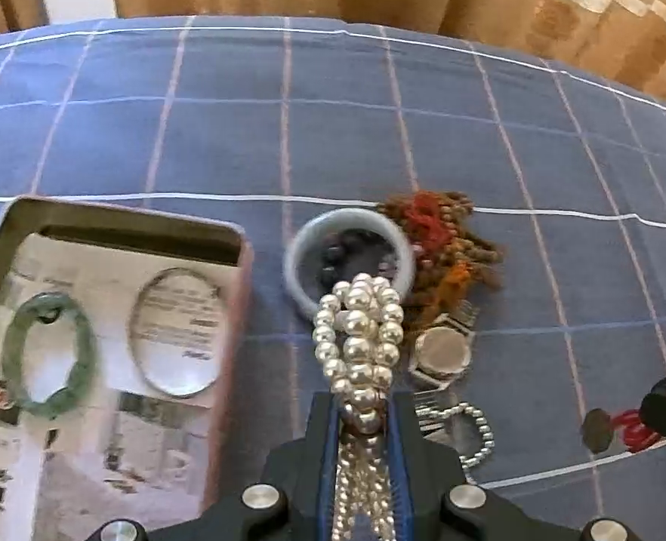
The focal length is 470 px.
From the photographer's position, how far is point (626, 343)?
0.918ft

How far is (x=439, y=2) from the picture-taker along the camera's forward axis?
26.35 inches

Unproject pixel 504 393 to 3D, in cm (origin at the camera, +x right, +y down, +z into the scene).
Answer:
(10.1, 7.2, 25.4)

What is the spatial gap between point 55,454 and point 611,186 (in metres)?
0.453

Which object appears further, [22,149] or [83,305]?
[22,149]

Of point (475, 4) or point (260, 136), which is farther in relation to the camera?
point (475, 4)

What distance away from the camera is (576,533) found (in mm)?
66

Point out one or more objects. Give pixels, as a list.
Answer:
- pink tin box (233, 363)
- thin silver bangle (180, 333)
- white pearl necklace (362, 326)
- green bangle (48, 343)

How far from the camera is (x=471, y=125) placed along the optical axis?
1.156ft

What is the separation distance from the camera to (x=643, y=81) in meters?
0.851

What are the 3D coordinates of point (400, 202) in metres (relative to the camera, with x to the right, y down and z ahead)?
(0.042, -0.042, 0.283)

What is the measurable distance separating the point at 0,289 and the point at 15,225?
3.9cm

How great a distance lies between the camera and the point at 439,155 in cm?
33.2

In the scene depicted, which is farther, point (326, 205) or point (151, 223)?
point (326, 205)

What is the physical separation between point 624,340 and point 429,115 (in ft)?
0.746

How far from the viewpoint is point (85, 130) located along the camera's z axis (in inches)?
11.72

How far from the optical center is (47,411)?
0.202 metres

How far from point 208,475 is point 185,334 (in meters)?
0.082
